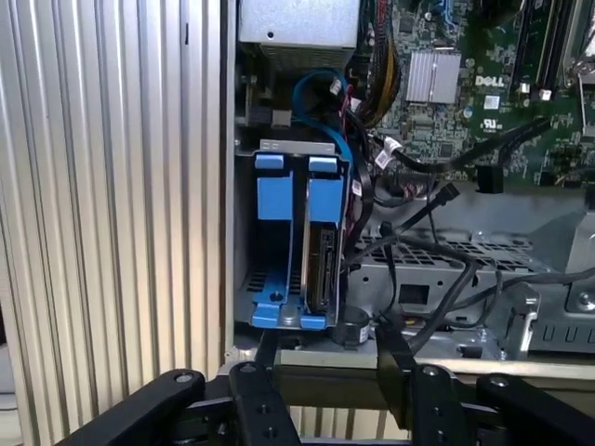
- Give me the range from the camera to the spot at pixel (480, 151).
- The camera is 34.3cm from the spot at pixel (480, 151).
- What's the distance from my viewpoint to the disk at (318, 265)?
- It's roughly 24.0cm from the lens.
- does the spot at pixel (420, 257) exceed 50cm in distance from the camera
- no
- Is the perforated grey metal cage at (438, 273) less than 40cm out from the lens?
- yes
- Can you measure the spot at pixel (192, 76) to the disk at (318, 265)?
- About 23.4cm apart.
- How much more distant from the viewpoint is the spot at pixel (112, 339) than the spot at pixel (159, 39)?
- Estimated 7.2cm.
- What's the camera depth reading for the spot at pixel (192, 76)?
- Roughly 35.3cm from the viewpoint.
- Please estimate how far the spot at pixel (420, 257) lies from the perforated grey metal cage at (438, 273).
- Roughly 2.8cm in a straight line.
